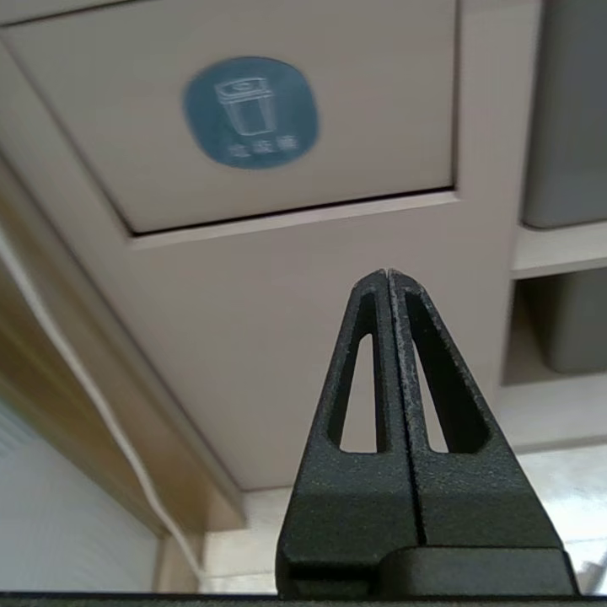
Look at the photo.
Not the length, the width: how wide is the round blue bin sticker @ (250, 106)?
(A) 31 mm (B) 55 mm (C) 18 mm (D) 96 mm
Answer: (D) 96 mm
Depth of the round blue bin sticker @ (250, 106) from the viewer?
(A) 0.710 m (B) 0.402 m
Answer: (B) 0.402 m
